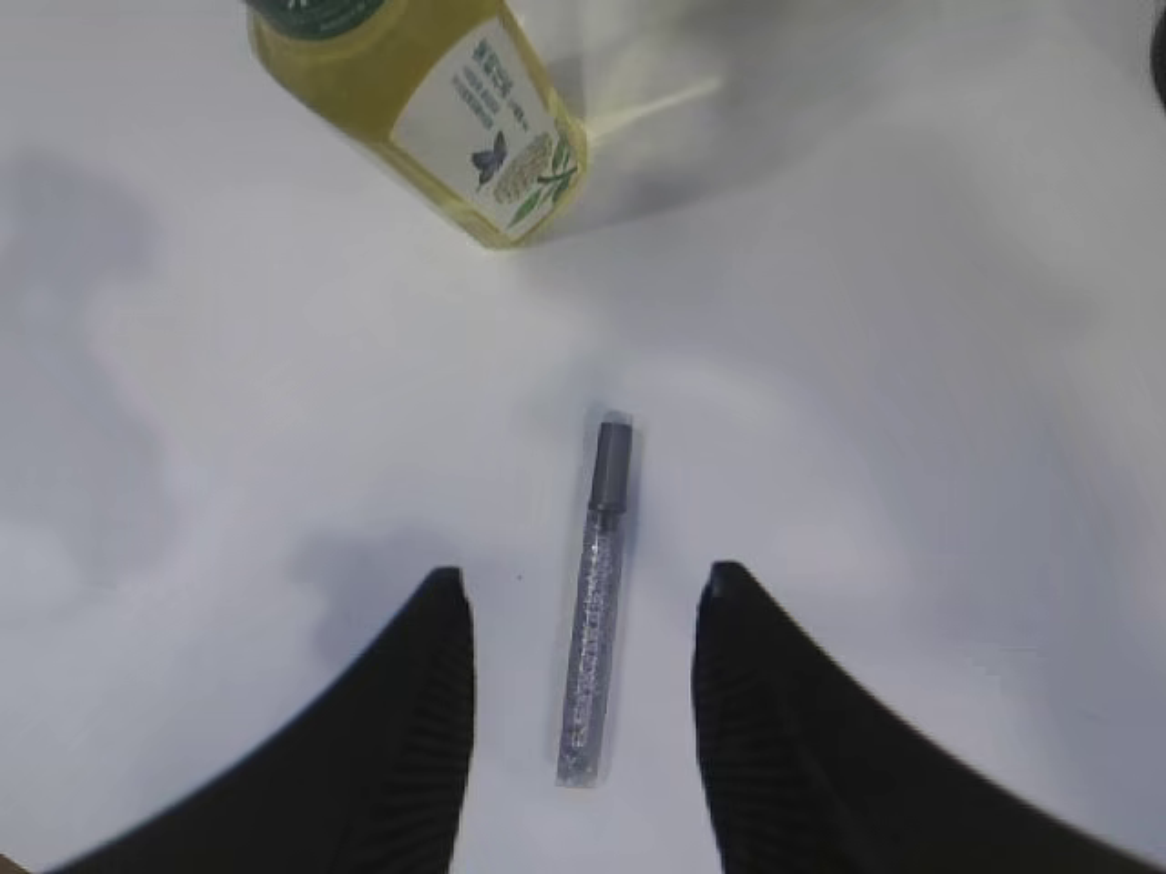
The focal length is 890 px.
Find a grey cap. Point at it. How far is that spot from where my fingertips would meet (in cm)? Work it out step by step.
Where the fingertips would meet: pixel (578, 590), depth: about 12.1 cm
Grey cap: pixel (613, 459), depth: about 32.4 cm
Forward = object depth - fingertip depth = 32.4 - 12.1 = 20.3 cm
Right of the fingertips: about 1.1 cm
Down from the fingertips: about -0.5 cm
Straight-line distance = sqrt(forward^2 + right^2 + down^2) = sqrt(20.3^2 + 1.1^2 + (-0.5)^2) = 20.3 cm
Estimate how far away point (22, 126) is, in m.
0.415
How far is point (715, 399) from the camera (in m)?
0.331
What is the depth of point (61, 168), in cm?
40.8
